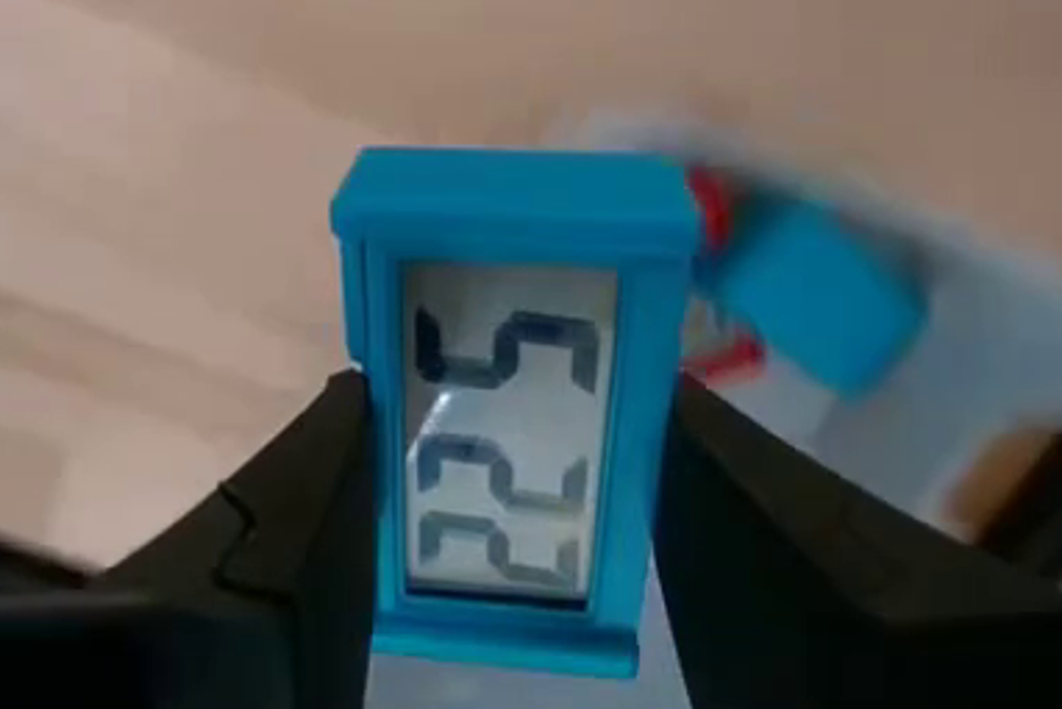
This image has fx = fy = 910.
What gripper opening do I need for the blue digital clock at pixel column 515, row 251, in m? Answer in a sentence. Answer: The blue digital clock at pixel column 515, row 251 has a width of 0.03 m.
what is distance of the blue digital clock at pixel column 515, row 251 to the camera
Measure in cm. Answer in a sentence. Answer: The distance between the lens and the blue digital clock at pixel column 515, row 251 is 9 cm.
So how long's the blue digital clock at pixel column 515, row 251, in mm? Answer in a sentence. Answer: Based on the photo, the length of the blue digital clock at pixel column 515, row 251 is estimated at 61 mm.
